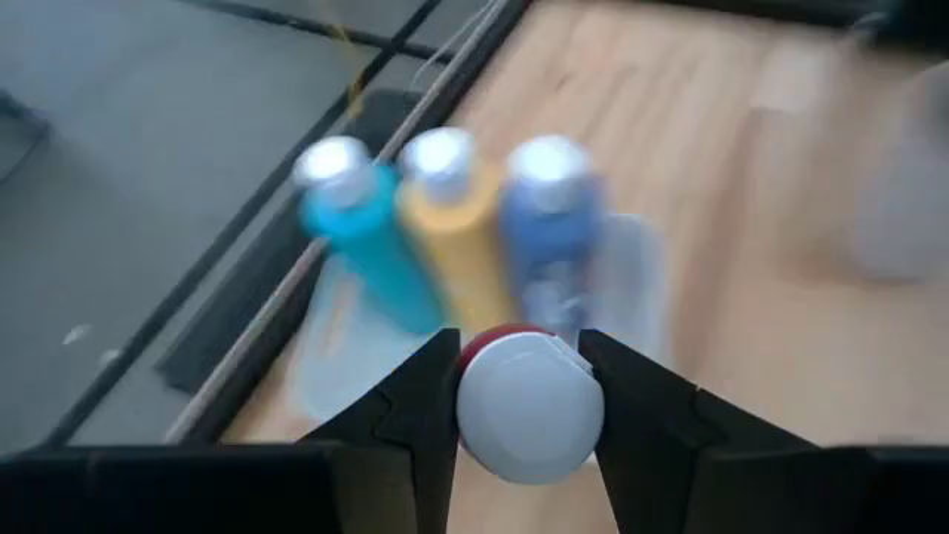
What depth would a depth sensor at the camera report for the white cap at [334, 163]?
around 0.219 meters
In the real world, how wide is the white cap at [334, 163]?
around 0.034 meters
